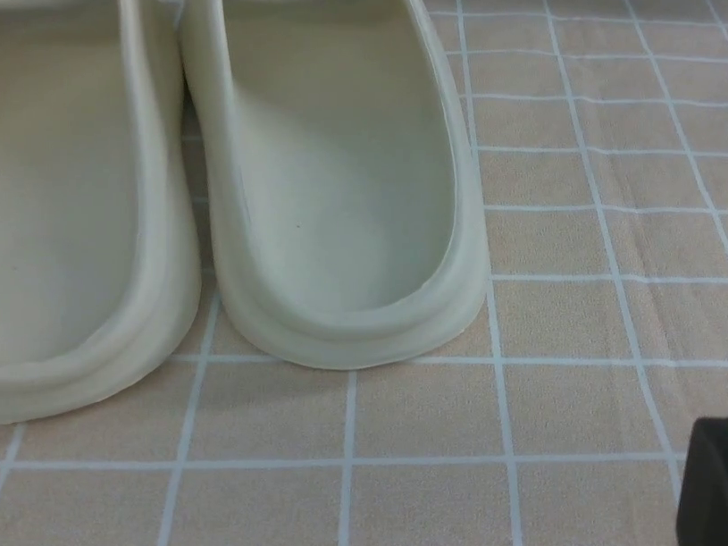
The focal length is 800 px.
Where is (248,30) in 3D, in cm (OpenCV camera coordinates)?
(-5.0, -10.6, 36.1)

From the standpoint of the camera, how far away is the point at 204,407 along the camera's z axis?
0.261 metres

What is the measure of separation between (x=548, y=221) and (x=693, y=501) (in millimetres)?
224

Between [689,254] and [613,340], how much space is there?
0.058 metres

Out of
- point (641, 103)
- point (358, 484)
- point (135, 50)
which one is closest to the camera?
point (358, 484)

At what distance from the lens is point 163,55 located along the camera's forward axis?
335mm

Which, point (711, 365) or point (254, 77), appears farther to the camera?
point (254, 77)

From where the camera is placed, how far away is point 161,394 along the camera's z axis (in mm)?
265

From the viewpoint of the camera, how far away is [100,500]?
0.782 ft

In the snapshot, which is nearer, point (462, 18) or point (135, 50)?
point (135, 50)

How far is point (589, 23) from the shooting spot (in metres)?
0.437

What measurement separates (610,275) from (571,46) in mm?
170

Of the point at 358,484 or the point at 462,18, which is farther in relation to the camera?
the point at 462,18

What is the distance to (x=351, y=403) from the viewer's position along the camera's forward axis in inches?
10.27

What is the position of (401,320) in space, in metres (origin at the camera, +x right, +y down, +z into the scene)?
(0.012, 0.015, 0.252)

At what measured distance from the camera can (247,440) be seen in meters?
0.252

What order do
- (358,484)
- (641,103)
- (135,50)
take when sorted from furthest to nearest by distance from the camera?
(641,103), (135,50), (358,484)

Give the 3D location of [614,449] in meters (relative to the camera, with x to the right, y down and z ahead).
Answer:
(0.078, 0.055, 0.248)

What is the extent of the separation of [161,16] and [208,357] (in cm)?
15.9

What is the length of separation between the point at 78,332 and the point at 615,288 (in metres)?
0.187

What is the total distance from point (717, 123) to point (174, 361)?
10.58 inches

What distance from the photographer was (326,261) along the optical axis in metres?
0.283

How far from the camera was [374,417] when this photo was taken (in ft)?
0.845
